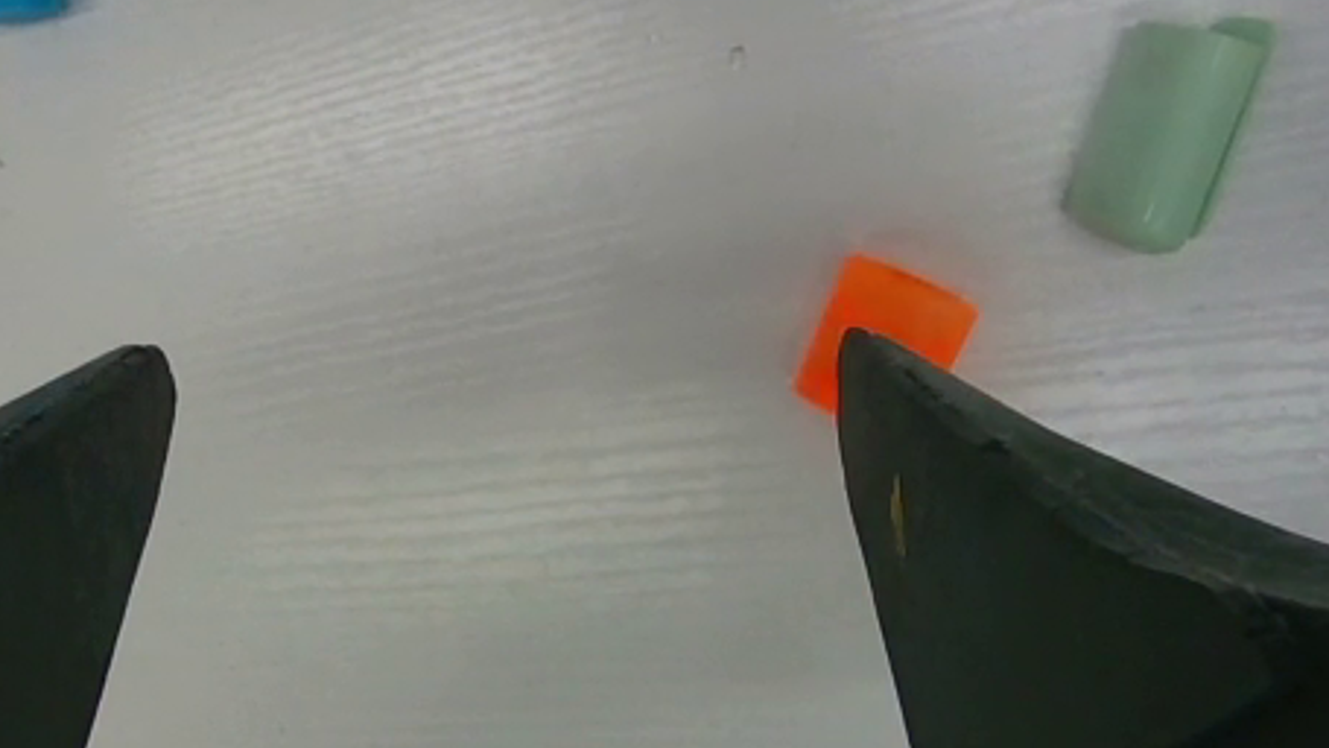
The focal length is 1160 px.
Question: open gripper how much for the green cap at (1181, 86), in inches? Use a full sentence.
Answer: The width of the green cap at (1181, 86) is 0.9 in.

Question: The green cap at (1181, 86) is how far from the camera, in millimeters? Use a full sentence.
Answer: The range from the camera to the green cap at (1181, 86) is 200 mm.

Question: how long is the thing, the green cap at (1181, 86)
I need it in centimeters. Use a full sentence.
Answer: Along its longest axis, the green cap at (1181, 86) measures 4.0 cm.

